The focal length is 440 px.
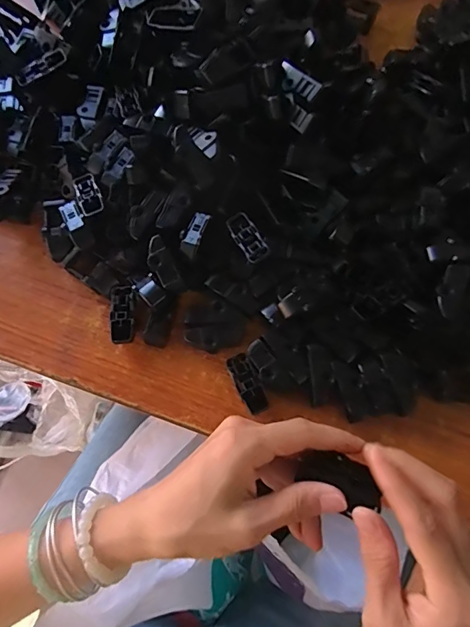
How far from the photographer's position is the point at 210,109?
0.358m

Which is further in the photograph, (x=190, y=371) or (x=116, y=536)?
(x=190, y=371)

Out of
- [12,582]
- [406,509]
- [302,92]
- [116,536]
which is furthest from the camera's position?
[302,92]

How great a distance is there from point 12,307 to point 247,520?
0.265 metres

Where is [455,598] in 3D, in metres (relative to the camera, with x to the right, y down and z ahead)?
(0.102, 0.132, 0.205)

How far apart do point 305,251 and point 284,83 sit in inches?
5.61

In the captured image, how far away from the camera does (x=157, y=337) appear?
347 millimetres

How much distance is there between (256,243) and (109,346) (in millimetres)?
143

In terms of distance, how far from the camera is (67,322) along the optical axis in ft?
1.197

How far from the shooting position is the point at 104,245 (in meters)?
0.349

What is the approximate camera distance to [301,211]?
35.2cm

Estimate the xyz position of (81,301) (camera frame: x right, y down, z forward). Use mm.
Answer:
(-128, -10, 368)

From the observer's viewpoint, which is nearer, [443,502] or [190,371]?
[443,502]

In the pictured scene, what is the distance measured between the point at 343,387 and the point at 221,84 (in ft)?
0.856

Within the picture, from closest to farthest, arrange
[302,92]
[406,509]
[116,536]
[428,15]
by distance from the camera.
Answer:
[406,509] < [116,536] < [302,92] < [428,15]

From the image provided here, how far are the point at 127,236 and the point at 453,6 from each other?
38.6 cm

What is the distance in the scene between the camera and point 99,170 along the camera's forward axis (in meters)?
0.364

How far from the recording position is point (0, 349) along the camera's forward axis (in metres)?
0.360

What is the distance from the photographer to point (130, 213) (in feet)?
1.136

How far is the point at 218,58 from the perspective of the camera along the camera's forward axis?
0.354m

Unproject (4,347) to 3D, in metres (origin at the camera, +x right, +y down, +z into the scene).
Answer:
(-0.189, 0.028, 0.361)

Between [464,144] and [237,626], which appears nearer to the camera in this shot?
[464,144]

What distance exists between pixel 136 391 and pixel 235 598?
0.270m
